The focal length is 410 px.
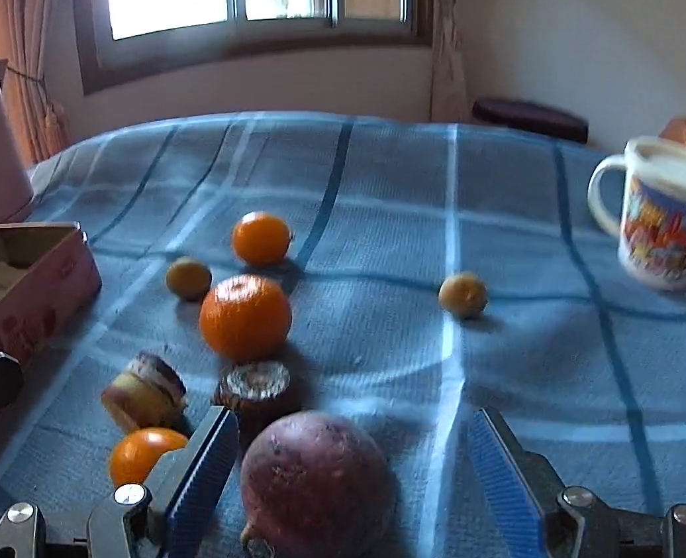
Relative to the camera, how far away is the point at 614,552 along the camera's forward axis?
1.90 inches

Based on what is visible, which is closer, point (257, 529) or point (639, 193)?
point (257, 529)

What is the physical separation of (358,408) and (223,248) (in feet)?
0.57

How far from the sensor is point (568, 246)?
29.5 cm

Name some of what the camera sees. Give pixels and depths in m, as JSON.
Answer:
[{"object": "pink tin", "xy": [36, 306], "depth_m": 0.202}, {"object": "purple round root", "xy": [316, 488], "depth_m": 0.102}]

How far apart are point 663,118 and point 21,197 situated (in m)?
2.50

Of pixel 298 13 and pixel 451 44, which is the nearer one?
pixel 298 13

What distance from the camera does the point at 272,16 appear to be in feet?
4.51

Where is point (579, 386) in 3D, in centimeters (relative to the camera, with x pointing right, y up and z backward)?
(12.2, -5.3, -17.9)

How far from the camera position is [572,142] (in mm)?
1621

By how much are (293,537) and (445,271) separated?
200mm

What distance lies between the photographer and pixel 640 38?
1411 mm

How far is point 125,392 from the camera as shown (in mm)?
146

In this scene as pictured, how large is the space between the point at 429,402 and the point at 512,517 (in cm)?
9.7

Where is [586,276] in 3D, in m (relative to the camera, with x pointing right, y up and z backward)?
(0.175, 0.004, -0.256)

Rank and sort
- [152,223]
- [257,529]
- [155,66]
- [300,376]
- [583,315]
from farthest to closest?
[155,66] > [152,223] > [583,315] > [300,376] > [257,529]

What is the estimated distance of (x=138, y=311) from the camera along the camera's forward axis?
236 millimetres

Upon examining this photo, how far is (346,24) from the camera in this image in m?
1.63
